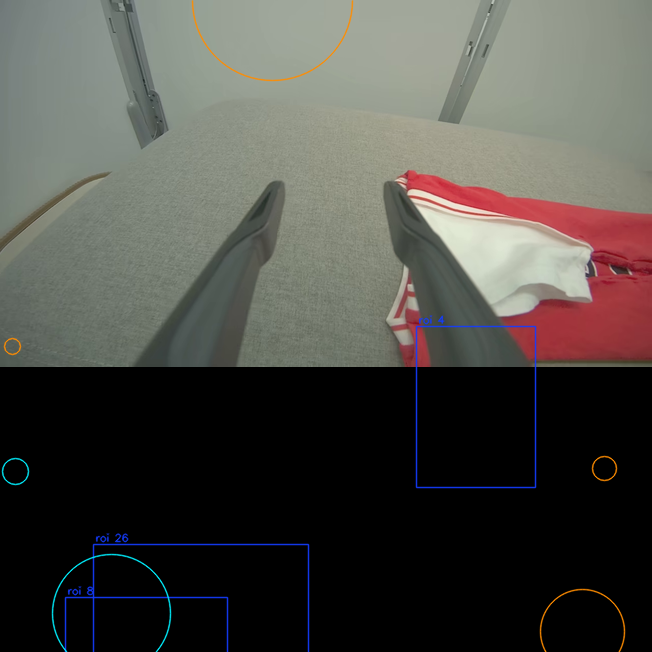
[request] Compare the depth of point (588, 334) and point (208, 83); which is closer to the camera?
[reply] point (588, 334)
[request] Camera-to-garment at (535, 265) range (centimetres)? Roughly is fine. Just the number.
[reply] 17
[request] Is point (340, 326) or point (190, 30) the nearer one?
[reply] point (340, 326)
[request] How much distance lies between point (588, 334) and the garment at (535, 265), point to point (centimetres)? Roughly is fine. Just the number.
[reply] 8
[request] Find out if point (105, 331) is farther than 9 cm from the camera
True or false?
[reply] true
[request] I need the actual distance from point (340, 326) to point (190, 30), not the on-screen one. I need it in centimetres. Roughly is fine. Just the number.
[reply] 87
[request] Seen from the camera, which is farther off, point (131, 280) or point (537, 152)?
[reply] point (537, 152)
